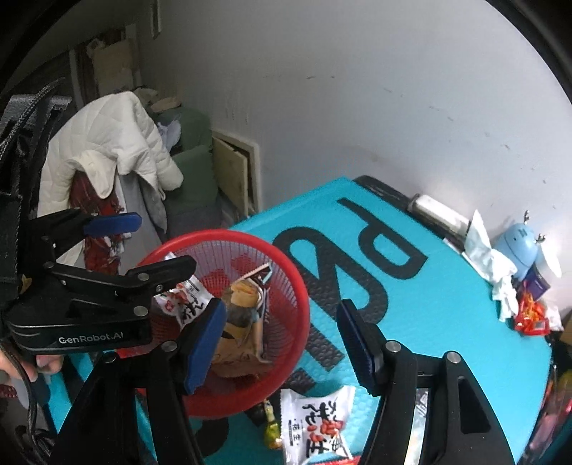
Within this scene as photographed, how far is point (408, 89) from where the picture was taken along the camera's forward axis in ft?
0.917

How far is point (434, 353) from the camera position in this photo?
0.596 ft

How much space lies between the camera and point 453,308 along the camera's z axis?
0.215 meters

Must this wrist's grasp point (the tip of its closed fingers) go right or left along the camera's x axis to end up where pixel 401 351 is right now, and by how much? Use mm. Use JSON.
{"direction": "right", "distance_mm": 45}

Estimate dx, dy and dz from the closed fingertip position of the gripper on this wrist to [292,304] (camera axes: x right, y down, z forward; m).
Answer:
(0.009, 0.015, 0.054)

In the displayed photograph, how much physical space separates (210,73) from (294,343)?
1.065 meters

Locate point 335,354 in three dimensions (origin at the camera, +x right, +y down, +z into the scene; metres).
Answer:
(0.054, 0.109, 0.194)

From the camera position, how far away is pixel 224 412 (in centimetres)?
11.3

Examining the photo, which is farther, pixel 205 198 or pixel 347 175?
pixel 205 198

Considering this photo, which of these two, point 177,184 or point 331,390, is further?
point 177,184

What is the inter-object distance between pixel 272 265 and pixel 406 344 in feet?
0.558

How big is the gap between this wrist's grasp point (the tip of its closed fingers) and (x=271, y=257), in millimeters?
84

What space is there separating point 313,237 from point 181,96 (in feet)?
4.656

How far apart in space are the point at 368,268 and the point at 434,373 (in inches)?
8.36

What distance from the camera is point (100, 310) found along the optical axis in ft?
0.223

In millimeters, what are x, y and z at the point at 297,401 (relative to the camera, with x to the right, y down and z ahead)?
(13, 124, 142)

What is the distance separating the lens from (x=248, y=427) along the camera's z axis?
14.4 cm

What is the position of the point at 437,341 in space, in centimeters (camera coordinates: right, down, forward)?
(18.1, 11.2, 19.1)

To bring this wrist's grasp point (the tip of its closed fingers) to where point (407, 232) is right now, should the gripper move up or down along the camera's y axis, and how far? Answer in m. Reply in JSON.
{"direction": "up", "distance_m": 0.056}

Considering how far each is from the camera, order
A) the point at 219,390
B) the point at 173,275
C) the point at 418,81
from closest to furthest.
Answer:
the point at 173,275 → the point at 219,390 → the point at 418,81

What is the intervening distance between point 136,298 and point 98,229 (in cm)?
10.2

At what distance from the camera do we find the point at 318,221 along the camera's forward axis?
31.9cm

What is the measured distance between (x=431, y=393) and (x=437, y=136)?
41.1 centimetres

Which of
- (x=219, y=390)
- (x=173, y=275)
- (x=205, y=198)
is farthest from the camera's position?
(x=205, y=198)

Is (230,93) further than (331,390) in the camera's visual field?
Yes

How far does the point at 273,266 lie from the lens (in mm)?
209

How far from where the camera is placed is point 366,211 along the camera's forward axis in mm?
338
